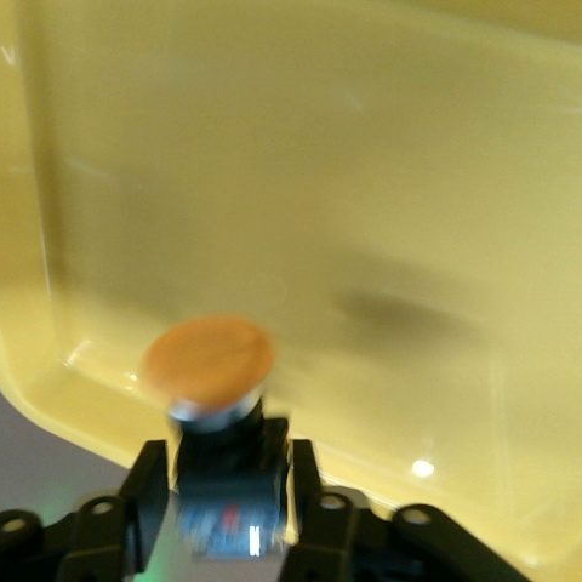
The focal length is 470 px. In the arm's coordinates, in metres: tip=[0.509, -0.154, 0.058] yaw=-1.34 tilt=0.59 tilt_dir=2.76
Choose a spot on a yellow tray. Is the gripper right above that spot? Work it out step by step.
Yellow tray: at (397, 182)
Where the gripper would land: (227, 463)
Error right in the picture ≈ 0.038 m
Error up in the picture ≈ 0.084 m
Picture right, in the arm's axes = (cos(yaw), sin(yaw)) = (cos(-1.34), sin(-1.34)) = (0.229, -0.973)
Picture up, in the arm's axes = (-sin(yaw), cos(yaw)) = (0.973, 0.229)
Move = error right × picture right + error up × picture up = 0.038 × (0.229, -0.973) + 0.084 × (0.973, 0.229) = (0.090, -0.018) m
Goal = tip + move = (0.509, -0.154) + (0.090, -0.018) = (0.599, -0.172) m
Length of the move = √(0.090² + (-0.018)²) = 0.092 m
Lined up (within 0.02 m)? 0.092 ≥ 0.02, so no
